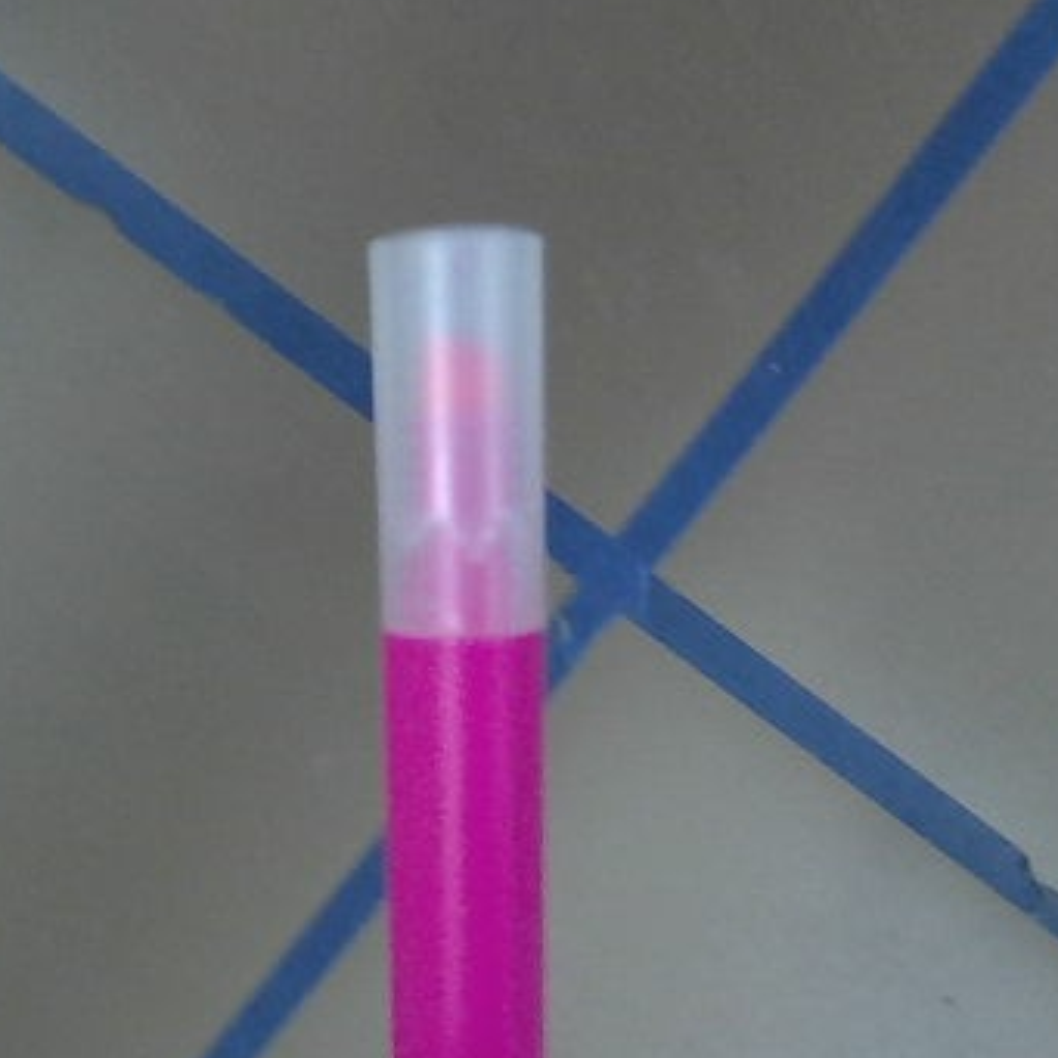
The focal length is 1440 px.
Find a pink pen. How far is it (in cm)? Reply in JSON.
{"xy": [454, 286], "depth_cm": 13.3}
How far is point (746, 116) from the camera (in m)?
0.257
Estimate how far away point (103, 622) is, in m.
0.288
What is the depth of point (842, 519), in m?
0.280
